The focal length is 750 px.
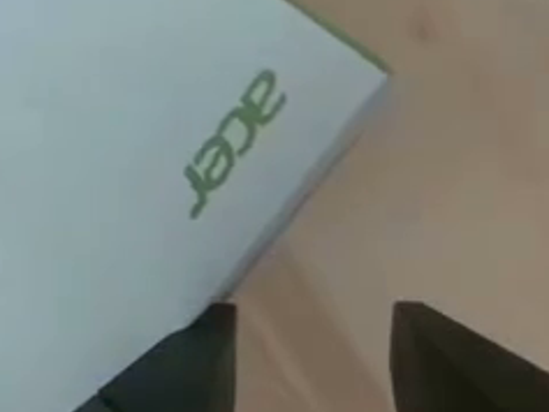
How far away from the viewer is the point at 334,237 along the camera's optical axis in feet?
0.51

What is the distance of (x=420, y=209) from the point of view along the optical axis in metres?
0.15

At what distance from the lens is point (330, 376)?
0.17 m

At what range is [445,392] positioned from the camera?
0.280 feet

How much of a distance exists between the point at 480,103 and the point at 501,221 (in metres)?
0.02

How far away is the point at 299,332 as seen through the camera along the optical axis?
0.16m

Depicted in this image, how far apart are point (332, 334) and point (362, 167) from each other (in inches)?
1.47

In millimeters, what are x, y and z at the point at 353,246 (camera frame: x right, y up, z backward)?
(16, -8, -157)

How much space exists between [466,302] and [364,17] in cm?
6.2

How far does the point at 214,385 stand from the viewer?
0.269ft

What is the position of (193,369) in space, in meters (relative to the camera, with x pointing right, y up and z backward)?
(-0.009, -0.018, -0.081)

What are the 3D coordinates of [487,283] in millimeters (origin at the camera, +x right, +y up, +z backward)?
(44, -16, -157)

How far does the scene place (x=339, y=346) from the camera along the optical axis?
163 millimetres

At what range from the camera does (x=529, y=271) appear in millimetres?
155

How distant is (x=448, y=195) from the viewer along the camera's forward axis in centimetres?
15.2
